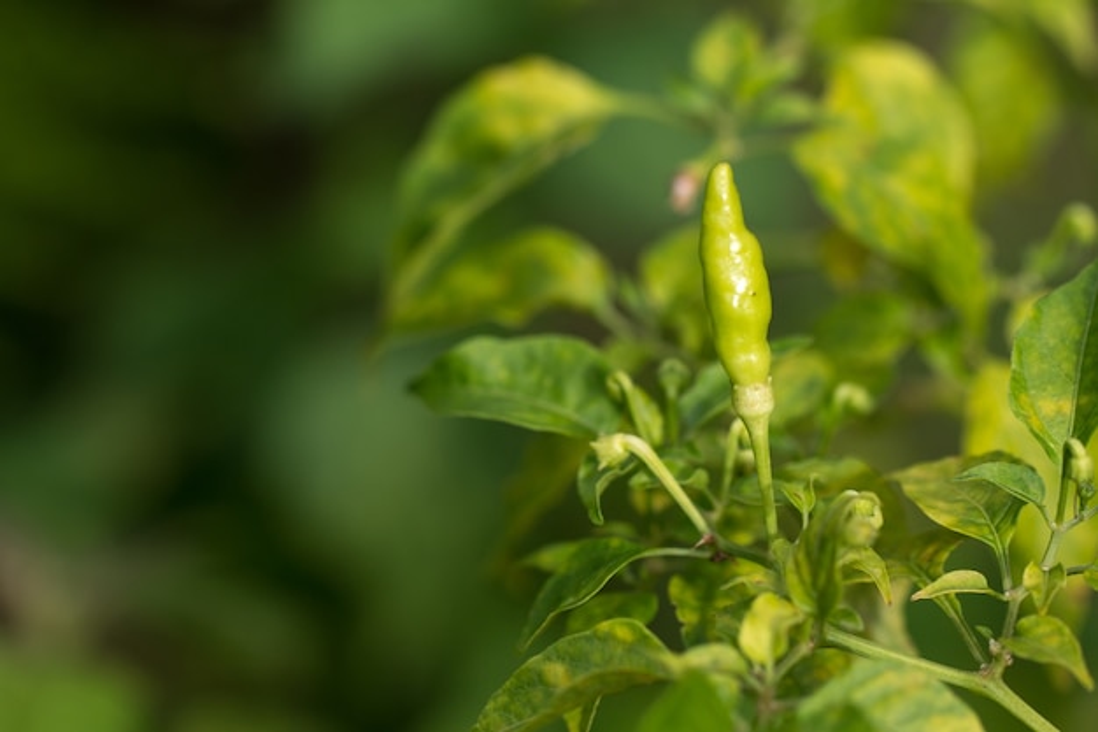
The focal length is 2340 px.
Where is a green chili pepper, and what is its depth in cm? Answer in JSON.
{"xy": [741, 322], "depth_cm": 31.2}
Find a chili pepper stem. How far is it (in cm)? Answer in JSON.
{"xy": [760, 444], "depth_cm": 31.5}
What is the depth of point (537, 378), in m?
0.35
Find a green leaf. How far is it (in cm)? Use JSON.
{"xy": [900, 169], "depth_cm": 42.6}
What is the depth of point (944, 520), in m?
0.32
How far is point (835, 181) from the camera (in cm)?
42.3
